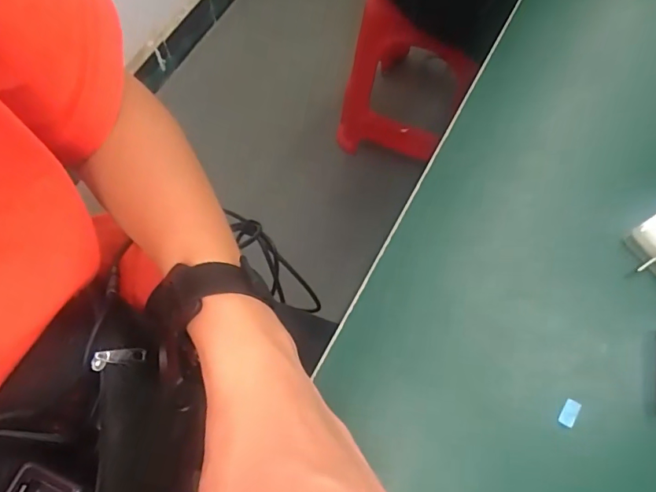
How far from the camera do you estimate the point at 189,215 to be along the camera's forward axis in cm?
28.7

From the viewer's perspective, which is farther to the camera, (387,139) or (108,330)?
(387,139)

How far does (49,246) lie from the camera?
29.3 cm

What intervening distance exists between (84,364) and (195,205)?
6.39 inches

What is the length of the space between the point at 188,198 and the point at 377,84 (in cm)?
102.2

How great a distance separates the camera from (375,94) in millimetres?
1228

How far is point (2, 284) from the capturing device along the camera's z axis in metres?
0.28

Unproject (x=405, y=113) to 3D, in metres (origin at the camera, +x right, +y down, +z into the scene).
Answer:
(0.180, -0.306, 1.145)

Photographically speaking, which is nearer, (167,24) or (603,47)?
(603,47)

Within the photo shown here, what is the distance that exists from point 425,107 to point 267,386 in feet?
3.22

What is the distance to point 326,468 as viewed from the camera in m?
0.19

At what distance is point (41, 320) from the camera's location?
29.5 cm

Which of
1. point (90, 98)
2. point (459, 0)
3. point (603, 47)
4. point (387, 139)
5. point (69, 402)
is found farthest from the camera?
point (387, 139)

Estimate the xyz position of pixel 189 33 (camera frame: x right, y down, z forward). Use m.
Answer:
(-0.381, -0.579, 1.354)

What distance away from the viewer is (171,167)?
32.3cm

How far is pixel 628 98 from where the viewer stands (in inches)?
19.80

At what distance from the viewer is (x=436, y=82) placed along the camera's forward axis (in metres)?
1.09

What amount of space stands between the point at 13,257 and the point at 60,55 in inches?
4.79

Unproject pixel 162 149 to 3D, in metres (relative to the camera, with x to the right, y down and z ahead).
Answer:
(-0.115, -0.065, 0.334)

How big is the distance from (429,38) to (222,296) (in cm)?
68.2

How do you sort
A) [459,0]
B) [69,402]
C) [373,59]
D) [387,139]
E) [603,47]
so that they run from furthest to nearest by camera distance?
[387,139]
[373,59]
[459,0]
[603,47]
[69,402]

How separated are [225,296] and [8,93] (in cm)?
16.4
